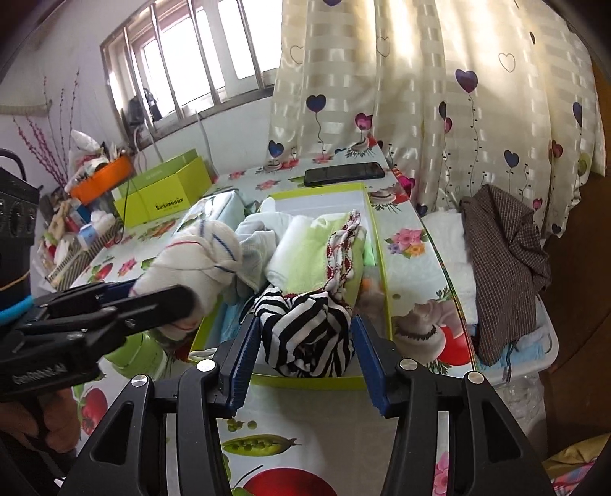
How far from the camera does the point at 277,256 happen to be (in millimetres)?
194

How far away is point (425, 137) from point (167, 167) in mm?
597

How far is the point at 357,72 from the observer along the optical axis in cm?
37.3

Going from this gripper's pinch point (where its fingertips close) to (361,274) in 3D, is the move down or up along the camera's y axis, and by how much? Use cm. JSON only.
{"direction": "up", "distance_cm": 2.5}

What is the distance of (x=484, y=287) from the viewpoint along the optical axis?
0.347 m

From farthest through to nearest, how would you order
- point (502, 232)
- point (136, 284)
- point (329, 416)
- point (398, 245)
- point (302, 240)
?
point (502, 232) > point (398, 245) > point (302, 240) > point (329, 416) > point (136, 284)

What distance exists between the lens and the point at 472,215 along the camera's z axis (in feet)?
1.367

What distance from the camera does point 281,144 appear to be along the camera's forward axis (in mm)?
548

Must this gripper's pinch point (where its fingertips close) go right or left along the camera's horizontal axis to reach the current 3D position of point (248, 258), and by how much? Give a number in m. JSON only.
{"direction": "left", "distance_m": 0.047}

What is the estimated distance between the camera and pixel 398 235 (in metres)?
0.272

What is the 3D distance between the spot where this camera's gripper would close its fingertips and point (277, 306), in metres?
0.020

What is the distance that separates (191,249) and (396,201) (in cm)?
30.7

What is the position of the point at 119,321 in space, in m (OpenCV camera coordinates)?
(-0.087, 0.029, 0.082)

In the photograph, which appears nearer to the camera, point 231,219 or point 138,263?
point 231,219

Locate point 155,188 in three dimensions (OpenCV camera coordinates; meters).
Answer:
(-0.371, -0.175, 0.477)

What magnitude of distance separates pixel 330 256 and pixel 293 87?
0.492 meters

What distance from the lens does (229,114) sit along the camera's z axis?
53.1 cm

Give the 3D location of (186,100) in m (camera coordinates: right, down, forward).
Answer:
(-0.374, -0.500, 0.541)

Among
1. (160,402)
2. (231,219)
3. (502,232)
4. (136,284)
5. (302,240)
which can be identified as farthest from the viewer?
(502,232)

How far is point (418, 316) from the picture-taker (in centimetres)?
18.4

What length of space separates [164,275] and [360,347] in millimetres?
111

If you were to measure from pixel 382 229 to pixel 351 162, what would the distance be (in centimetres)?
29.0

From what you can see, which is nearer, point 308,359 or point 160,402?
point 160,402

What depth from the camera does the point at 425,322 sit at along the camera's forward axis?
0.578ft

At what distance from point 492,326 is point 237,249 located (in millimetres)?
462

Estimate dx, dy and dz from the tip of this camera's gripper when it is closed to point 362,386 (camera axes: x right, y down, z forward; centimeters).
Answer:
(4.0, 5.4, 1.7)
